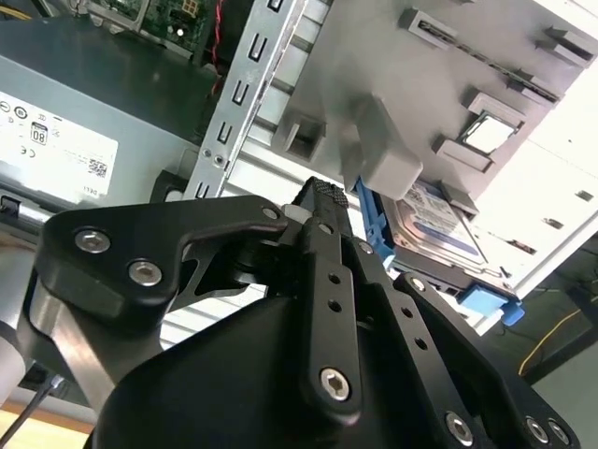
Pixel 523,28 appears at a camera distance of 299 mm.
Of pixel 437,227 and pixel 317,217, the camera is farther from pixel 437,227.
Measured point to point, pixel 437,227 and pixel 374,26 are 174 mm apart.
